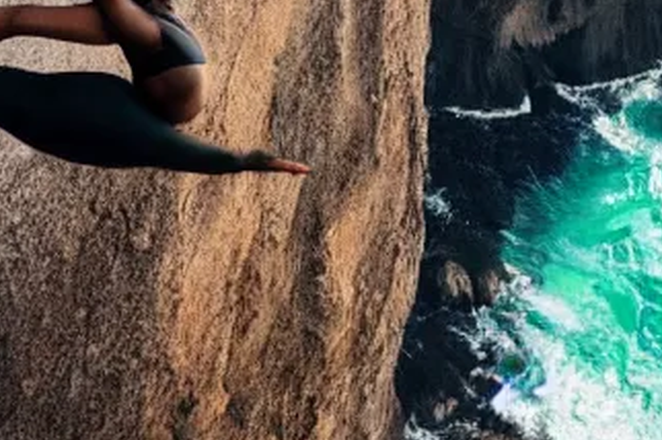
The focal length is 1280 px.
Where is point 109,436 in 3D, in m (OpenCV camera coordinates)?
(-1.79, 1.75, 10.62)

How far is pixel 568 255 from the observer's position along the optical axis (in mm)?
33913

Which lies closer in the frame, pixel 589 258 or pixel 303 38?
pixel 303 38

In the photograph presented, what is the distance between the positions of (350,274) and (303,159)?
192cm

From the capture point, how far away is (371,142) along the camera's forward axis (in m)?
15.2

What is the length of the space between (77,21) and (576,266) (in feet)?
91.4

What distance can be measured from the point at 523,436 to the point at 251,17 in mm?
17765

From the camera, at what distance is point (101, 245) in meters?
10.0

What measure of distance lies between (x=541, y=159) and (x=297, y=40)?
2486cm

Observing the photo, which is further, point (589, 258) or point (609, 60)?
point (609, 60)

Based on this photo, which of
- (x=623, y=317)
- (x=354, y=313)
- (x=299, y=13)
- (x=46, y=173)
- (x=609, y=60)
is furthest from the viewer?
(x=609, y=60)

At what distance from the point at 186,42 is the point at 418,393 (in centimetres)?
2206

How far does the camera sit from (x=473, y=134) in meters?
38.0

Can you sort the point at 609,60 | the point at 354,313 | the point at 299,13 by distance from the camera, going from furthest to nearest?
the point at 609,60, the point at 354,313, the point at 299,13

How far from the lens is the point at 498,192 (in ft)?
116

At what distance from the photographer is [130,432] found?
35.4 feet

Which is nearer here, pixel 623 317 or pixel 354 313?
pixel 354 313

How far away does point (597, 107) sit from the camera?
3923 centimetres

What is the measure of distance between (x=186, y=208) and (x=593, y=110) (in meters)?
29.9

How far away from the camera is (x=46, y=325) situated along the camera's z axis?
31.5ft

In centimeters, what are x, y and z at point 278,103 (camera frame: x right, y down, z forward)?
(-54, -120, 1312)

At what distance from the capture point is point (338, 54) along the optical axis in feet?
46.0

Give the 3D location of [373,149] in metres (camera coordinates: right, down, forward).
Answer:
(0.51, -0.85, 15.26)
